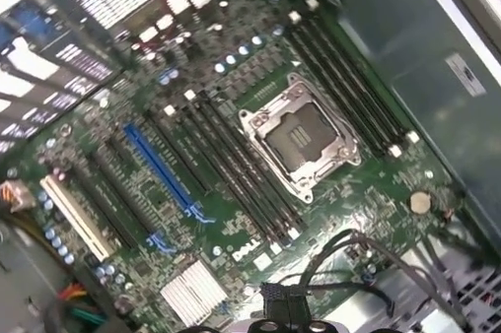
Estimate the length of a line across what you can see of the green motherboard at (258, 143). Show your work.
True span ≈ 31.4 cm
Edges: (82, 267), (370, 66)
Span in the image = √((370 - 82)² + (267 - 66)²) = 351 px
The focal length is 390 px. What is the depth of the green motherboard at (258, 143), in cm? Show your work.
Distance from the camera = focal length × true span / span in the image = 390 × 31.4 / 351 = 34.9 cm
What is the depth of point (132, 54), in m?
0.346
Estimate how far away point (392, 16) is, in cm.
27.5
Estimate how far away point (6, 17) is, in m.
0.222
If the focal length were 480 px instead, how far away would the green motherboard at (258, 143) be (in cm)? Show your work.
Distance from the camera = focal length × true span / span in the image = 480 × 31.4 / 351 = 42.9 cm
